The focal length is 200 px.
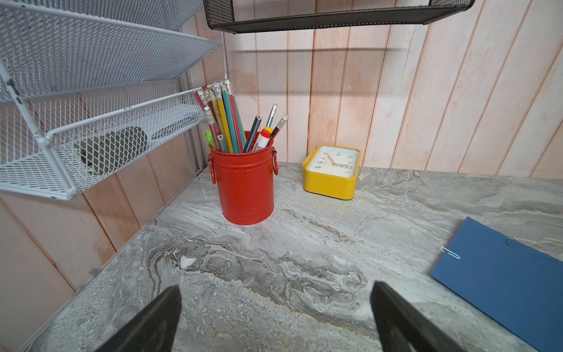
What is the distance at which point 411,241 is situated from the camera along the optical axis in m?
0.277

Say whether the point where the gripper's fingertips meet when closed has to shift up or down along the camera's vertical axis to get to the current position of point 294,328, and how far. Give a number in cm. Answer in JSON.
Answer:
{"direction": "down", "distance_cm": 8.6}

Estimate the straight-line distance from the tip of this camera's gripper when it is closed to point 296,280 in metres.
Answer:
0.154

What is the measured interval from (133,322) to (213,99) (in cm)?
23.5

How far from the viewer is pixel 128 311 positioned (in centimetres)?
21.2

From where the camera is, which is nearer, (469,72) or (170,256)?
(170,256)

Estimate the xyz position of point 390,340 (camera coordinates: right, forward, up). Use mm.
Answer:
(48, 82, -62)

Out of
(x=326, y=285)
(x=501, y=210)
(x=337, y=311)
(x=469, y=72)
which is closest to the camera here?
(x=337, y=311)

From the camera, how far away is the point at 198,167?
46.9cm

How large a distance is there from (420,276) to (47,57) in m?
0.410

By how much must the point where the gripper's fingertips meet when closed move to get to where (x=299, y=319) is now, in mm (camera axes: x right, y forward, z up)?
(24, 105, -83)

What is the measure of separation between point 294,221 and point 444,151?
376mm

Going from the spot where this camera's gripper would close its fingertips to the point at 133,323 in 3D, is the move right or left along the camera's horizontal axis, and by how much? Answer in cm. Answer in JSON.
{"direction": "left", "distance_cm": 4.9}

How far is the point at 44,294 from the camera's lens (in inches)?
8.71

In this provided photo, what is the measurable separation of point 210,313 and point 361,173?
365 millimetres

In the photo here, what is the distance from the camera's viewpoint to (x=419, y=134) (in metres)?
0.425

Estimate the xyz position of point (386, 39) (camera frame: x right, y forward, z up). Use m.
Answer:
(0.205, 0.366, 0.244)

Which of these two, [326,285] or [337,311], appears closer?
[337,311]

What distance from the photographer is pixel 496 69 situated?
0.357 meters

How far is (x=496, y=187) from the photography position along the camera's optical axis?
1.231ft

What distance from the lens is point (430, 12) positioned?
0.798 ft

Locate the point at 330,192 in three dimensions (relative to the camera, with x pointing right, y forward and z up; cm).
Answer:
(9.9, 36.1, -2.2)

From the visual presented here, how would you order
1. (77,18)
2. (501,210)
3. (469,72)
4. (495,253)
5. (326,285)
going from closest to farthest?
(77,18) → (326,285) → (495,253) → (501,210) → (469,72)

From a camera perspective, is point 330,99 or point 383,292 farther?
point 330,99

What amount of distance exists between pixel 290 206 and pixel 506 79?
1.484ft

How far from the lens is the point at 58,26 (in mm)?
132

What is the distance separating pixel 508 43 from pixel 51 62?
62.2 cm
